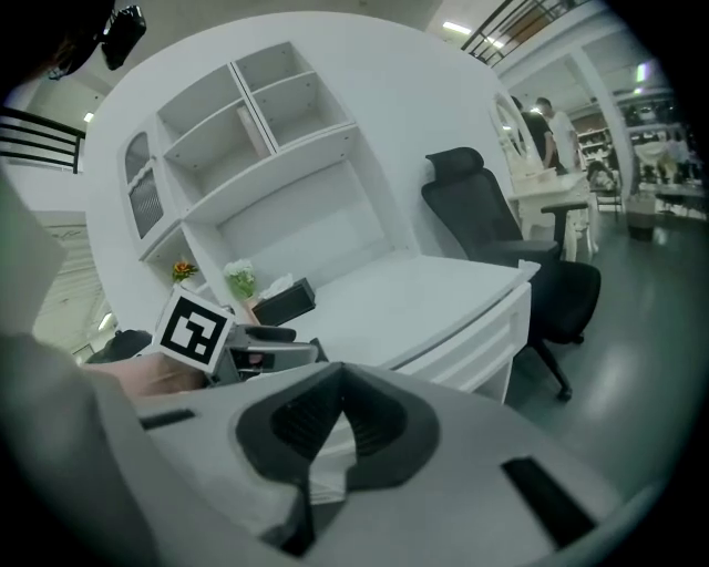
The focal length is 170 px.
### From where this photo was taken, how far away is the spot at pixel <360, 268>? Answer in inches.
The depth is 29.7 inches.

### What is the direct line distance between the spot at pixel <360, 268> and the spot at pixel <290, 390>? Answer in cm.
It's about 70.3 centimetres.

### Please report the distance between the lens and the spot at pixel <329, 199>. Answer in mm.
Around 713 millimetres.

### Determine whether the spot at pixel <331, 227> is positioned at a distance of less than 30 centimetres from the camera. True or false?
False.

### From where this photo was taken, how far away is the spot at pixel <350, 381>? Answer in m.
Around 0.094 metres.

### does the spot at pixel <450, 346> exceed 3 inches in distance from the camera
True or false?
True.

